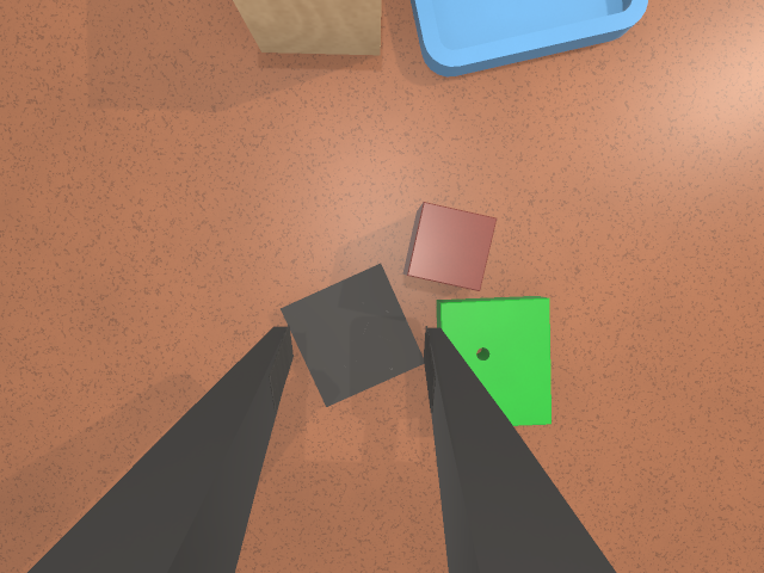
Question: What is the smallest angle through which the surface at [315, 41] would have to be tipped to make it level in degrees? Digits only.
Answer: 90

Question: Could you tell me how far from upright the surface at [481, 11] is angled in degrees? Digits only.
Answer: 90

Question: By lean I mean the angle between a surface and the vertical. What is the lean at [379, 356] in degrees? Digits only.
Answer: 90

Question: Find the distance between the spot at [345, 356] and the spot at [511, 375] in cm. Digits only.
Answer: 8

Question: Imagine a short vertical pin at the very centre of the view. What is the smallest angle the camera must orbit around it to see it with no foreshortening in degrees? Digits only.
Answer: 87

